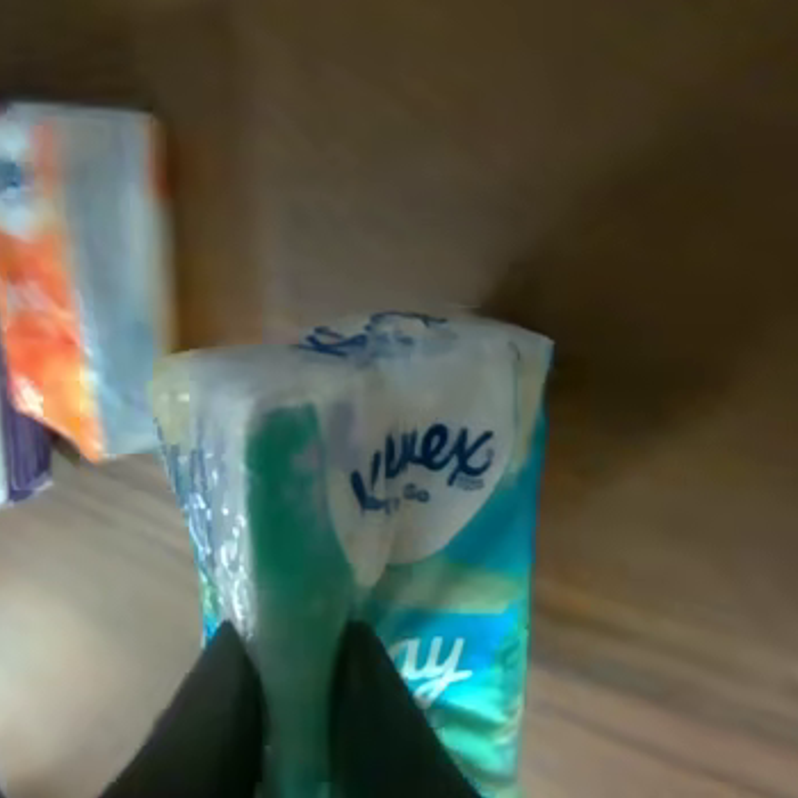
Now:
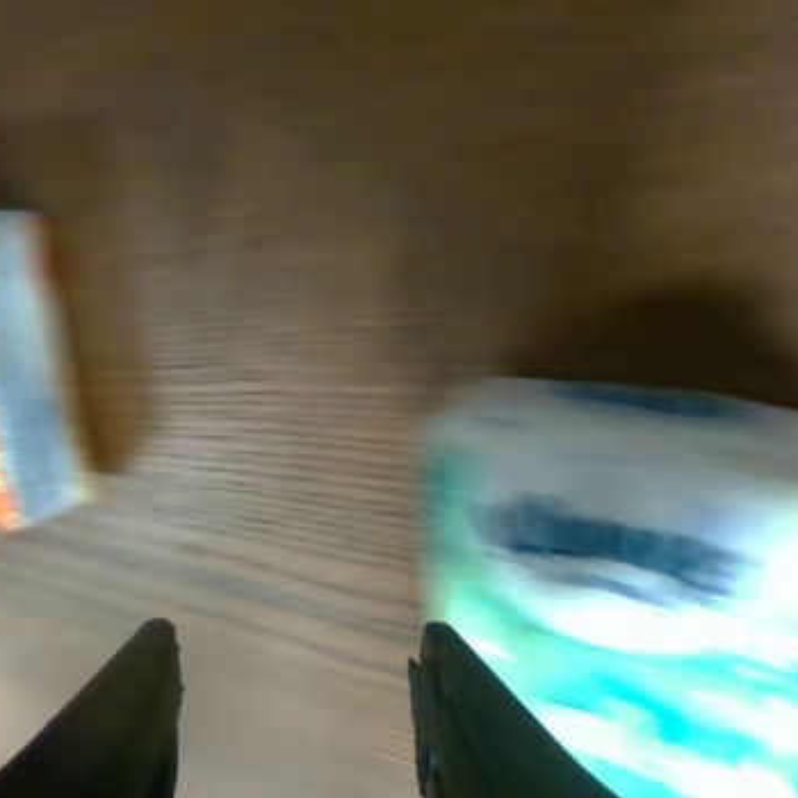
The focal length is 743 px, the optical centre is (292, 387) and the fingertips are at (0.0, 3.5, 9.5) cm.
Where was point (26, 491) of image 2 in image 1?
[108, 417]
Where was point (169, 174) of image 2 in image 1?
[288, 74]
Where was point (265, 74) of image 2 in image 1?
out of view
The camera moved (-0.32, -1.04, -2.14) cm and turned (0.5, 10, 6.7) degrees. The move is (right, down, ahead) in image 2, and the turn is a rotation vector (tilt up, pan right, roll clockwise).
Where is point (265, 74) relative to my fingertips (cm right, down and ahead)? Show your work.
In image 1: out of view, so can't triangulate
Depth: about 12.5 cm
Right of the camera = (x - centre x) * depth / focal length = (265 - 292) * 12.5 / 743 = -0.5 cm
Down from the camera = (y - centre y) * depth / focal length = (74 - 387) * 12.5 / 743 = -5.3 cm
Offset = (right, down, depth) - fingertips = (-0.5, -5.3, 12.5) - (0.0, 3.5, 9.5) = (-0.5, -8.8, 3.0) cm
Is that point where the fingertips would close? no
